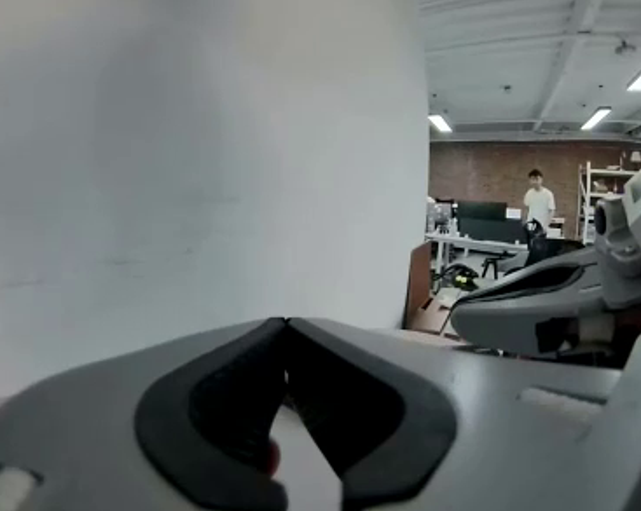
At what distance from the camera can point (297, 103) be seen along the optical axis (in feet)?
1.691

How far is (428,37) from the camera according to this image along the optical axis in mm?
1947

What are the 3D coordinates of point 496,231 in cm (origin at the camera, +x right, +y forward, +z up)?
(210.2, 291.0, 20.6)

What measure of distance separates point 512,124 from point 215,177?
231.69 inches

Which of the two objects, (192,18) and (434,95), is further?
(434,95)

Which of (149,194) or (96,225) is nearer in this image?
(96,225)

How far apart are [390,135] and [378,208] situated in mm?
315

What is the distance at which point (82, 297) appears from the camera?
269 millimetres

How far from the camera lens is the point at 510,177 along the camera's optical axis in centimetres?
444.2

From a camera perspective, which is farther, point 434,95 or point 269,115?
point 434,95

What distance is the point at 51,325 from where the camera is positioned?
0.239 meters

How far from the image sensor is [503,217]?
2.930 metres

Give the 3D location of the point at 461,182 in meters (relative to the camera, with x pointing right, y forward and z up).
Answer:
(2.843, 4.852, 1.338)

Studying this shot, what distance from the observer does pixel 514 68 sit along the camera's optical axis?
7.632 feet

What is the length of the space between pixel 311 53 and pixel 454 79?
3.427 metres

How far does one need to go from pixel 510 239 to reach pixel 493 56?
2.075 metres

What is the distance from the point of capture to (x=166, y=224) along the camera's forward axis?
34.7 centimetres

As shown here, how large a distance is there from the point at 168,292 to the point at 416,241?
1374 mm

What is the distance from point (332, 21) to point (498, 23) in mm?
2329

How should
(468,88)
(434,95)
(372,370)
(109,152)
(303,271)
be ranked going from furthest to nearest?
1. (434,95)
2. (468,88)
3. (303,271)
4. (109,152)
5. (372,370)

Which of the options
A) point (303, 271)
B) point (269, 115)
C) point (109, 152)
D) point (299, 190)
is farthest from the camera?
point (303, 271)

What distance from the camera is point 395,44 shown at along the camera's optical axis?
94.7cm

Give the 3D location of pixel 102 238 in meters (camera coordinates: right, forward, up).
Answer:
(-0.281, 0.275, 0.009)
